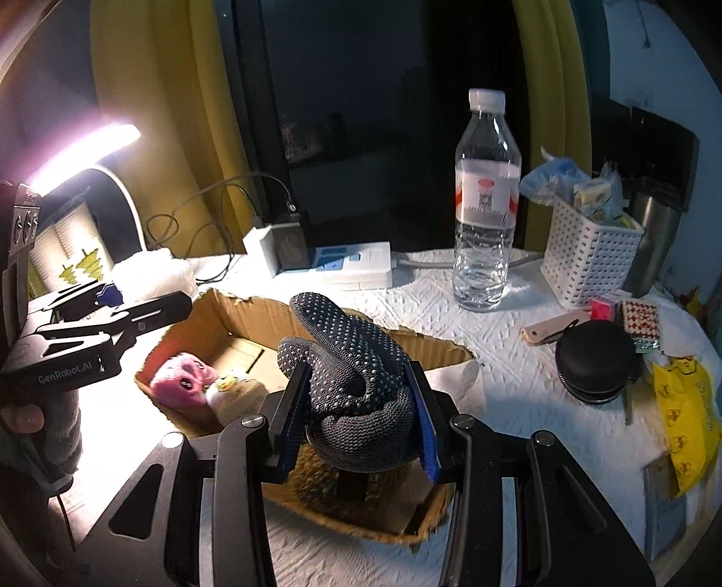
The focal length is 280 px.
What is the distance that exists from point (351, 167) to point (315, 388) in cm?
69.9

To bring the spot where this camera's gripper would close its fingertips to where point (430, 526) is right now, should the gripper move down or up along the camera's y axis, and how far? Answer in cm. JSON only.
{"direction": "down", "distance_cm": 7.3}

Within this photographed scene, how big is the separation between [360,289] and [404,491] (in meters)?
0.246

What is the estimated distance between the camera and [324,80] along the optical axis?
532 mm

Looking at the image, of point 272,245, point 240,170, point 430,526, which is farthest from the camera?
point 240,170

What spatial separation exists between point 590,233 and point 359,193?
623 millimetres

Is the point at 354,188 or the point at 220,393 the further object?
the point at 354,188

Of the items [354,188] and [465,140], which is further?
[354,188]

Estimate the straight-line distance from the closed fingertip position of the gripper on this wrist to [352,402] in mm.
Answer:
39

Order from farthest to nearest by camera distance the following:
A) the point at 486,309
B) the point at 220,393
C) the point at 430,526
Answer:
the point at 486,309 > the point at 220,393 > the point at 430,526

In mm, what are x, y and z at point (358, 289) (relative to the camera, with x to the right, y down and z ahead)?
(1, -7, 341)

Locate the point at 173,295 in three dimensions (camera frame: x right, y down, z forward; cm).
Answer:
(-11.3, 0.0, 14.4)

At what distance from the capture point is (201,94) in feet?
1.117

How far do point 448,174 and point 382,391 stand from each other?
2.537 feet

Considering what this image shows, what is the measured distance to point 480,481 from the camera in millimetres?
51

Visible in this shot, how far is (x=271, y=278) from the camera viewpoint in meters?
0.347

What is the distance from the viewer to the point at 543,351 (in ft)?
0.756

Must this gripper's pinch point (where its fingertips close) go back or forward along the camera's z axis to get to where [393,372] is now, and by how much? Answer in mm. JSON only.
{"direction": "back", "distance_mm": 22}

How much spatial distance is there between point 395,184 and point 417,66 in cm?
35.1

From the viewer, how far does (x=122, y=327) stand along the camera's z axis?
0.107m

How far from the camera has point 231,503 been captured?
4.4cm

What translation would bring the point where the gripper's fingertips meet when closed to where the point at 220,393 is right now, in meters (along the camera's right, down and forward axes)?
(-0.112, 0.043, 0.067)

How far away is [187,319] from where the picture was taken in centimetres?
24.3

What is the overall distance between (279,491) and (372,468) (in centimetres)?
7.3

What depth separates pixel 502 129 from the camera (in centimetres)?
18.1

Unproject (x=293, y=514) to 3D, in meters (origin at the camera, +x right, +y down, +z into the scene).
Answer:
(-0.047, 0.160, 0.152)

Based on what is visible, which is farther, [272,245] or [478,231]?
[272,245]
